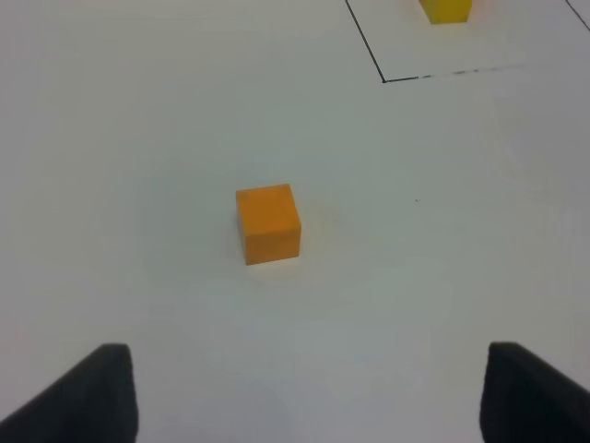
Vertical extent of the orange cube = 38 mm
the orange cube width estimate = 40 mm
